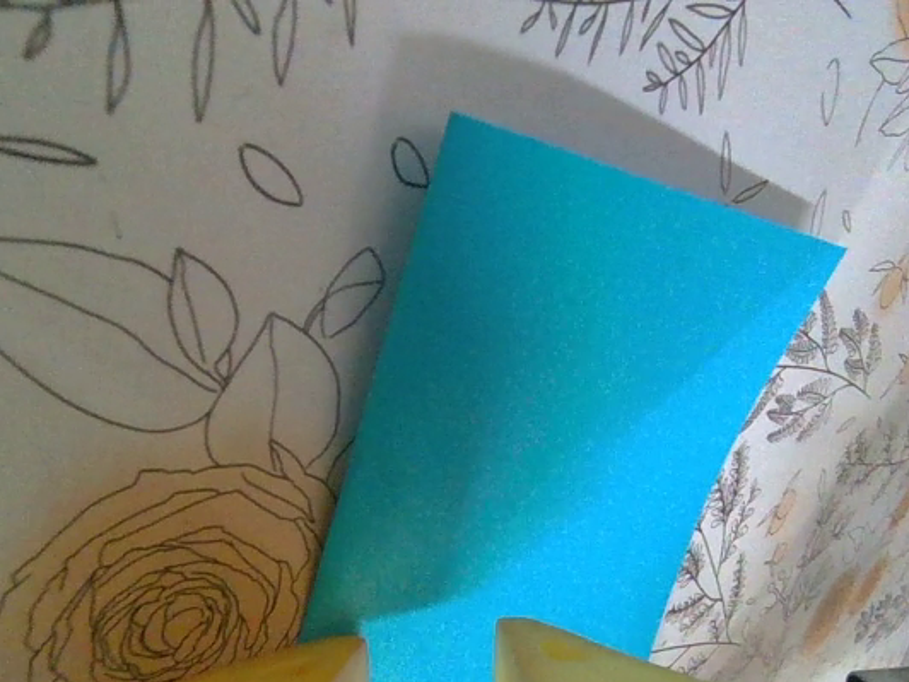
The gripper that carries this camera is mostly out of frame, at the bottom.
- lateral move to align with the teal paper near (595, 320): right 2.3 centimeters
- remaining fingertip advance to the teal paper: 1.8 centimeters
- the teal paper vertical misalignment, end effector frame: up 4.3 centimeters
